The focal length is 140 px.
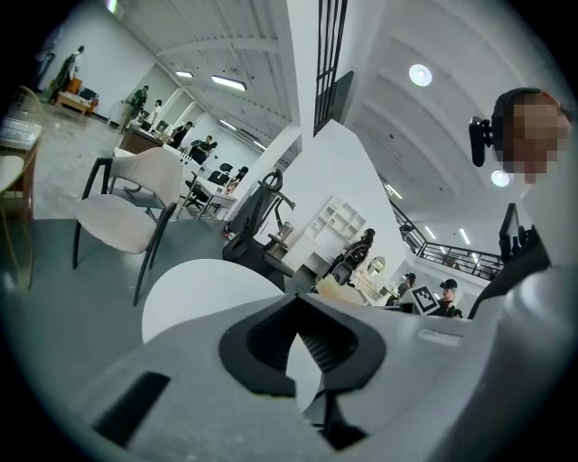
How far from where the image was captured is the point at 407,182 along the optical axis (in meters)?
5.80

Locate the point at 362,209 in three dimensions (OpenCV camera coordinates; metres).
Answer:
(1.712, -0.489, 3.208)

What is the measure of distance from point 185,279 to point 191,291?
3.9cm

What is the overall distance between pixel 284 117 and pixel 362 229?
3341 mm

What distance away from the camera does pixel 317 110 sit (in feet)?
8.79

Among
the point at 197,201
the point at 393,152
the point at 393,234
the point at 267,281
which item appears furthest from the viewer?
the point at 393,152

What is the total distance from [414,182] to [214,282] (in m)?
8.48

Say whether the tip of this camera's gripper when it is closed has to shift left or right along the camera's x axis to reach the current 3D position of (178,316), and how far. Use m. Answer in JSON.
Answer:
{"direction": "left", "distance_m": 0.249}

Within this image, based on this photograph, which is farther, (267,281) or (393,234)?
(393,234)

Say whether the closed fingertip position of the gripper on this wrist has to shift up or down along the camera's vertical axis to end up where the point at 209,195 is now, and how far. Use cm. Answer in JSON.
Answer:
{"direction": "up", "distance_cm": 55.7}

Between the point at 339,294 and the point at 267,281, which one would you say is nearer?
the point at 339,294

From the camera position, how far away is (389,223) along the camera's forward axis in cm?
321.6

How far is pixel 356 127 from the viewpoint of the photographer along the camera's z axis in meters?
5.31

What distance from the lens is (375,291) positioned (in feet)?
10.33

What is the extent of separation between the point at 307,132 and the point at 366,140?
15.933 ft

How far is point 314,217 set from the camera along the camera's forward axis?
3.25 m

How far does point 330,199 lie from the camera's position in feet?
10.59

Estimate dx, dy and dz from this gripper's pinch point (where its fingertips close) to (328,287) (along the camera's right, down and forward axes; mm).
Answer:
(59, 63, 145)

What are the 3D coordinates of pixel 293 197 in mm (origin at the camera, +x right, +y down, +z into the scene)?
(-11, -788, 3288)

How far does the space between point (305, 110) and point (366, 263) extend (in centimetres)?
371.2

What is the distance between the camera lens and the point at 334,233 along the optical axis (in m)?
3.21

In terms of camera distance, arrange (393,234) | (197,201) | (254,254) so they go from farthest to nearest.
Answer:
1. (393,234)
2. (197,201)
3. (254,254)

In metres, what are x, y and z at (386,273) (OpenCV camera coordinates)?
(2.547, 1.247, 3.285)

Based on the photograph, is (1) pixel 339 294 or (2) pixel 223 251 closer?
(1) pixel 339 294

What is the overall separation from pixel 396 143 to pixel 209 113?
8383 millimetres

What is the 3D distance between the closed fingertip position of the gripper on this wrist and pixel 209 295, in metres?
0.33

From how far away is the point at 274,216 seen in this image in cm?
217.8
